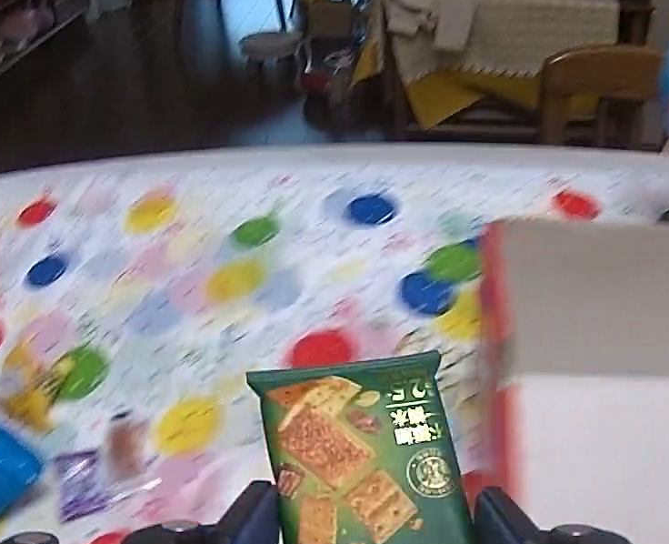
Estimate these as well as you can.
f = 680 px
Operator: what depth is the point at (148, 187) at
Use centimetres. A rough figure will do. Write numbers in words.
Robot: sixty-three centimetres
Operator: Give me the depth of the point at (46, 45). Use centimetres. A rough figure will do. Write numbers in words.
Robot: three hundred eighty-one centimetres
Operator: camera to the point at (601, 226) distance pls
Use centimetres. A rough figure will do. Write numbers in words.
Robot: thirty-four centimetres
